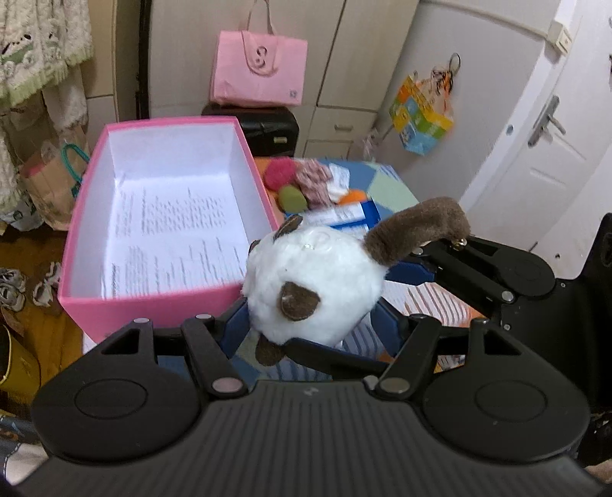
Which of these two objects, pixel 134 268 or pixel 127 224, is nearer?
pixel 134 268

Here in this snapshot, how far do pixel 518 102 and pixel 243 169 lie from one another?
83.1 cm

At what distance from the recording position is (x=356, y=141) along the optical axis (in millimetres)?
1384

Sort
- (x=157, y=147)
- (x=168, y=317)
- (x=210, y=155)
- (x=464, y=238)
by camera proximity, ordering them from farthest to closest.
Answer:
1. (x=210, y=155)
2. (x=157, y=147)
3. (x=168, y=317)
4. (x=464, y=238)

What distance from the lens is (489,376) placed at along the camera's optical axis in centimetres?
5.4

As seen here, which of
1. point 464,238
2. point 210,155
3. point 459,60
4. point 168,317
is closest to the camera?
point 464,238

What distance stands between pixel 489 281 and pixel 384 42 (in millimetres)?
1244

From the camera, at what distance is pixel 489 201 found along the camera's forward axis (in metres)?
0.944

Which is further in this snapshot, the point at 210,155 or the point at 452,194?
the point at 452,194

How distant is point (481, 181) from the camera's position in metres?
0.851

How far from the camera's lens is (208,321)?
103mm

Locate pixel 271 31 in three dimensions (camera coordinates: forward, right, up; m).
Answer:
(0.835, -0.135, 0.743)

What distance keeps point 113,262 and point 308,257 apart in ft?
0.979

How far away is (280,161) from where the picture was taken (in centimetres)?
44.7

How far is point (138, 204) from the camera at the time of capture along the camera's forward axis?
0.370 m

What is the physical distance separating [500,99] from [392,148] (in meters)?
0.613

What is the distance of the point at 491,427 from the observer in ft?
0.127

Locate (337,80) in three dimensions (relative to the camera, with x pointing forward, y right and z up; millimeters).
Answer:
(1096, 121, 666)

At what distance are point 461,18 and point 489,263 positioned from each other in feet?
3.697

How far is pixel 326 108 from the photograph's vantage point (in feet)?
3.901

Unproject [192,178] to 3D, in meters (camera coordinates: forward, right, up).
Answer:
(0.436, -0.191, 0.094)

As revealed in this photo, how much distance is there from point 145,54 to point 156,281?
94.3 cm

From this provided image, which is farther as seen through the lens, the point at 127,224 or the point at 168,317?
the point at 127,224
